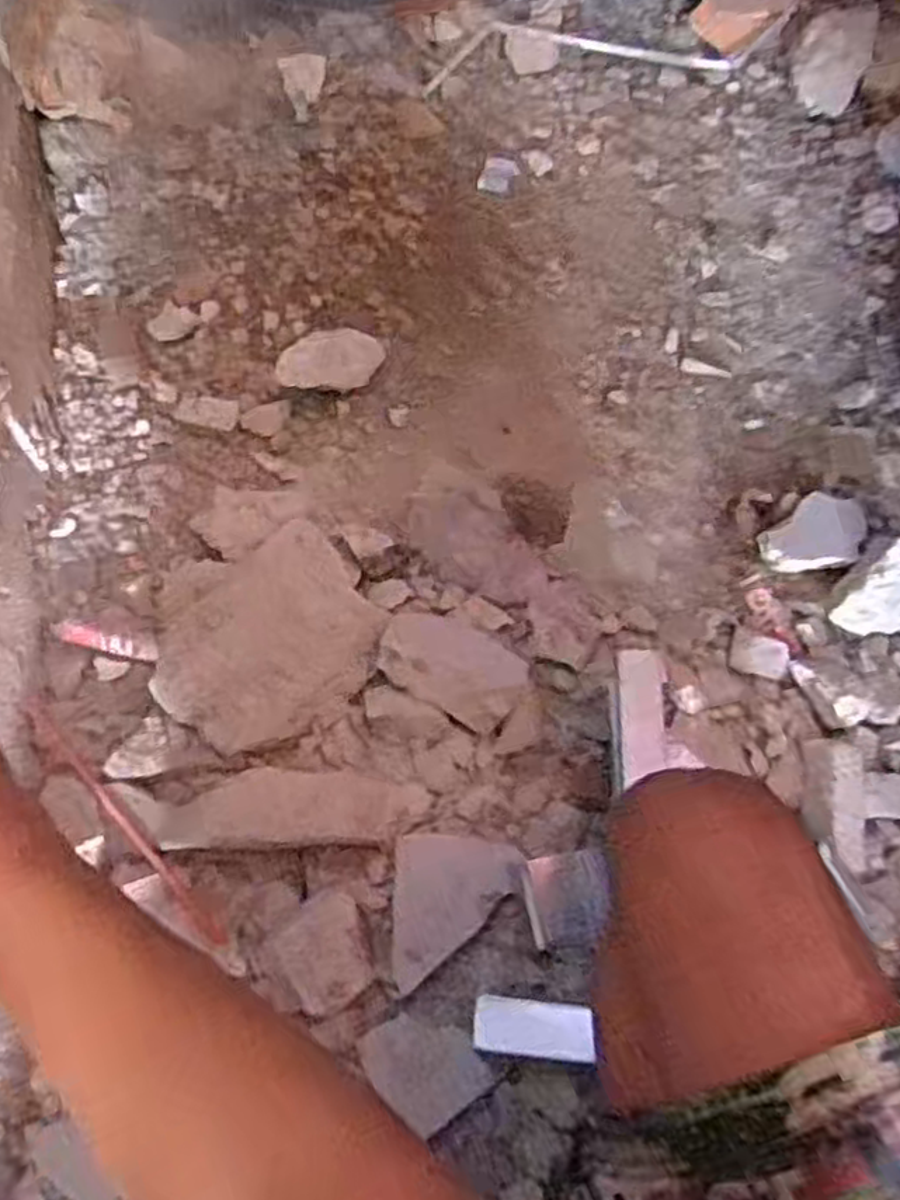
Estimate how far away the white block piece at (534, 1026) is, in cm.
63.1
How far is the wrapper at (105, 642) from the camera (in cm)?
84.4
